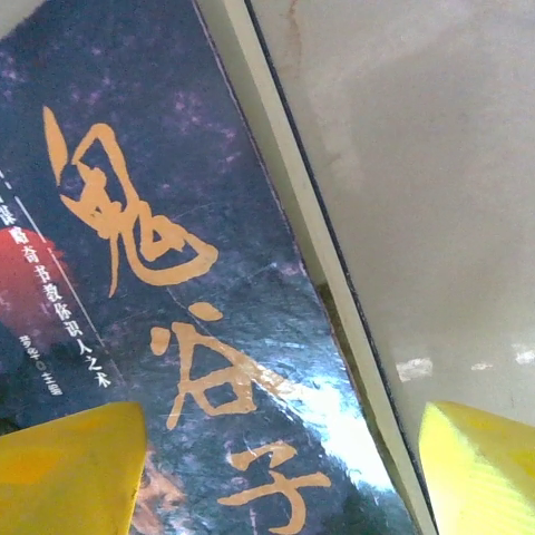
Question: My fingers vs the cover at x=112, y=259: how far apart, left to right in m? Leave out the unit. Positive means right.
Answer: -0.051

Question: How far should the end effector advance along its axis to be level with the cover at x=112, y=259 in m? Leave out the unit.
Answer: 0.048

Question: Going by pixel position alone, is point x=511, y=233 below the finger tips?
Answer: no

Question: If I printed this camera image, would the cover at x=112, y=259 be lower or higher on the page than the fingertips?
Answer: higher

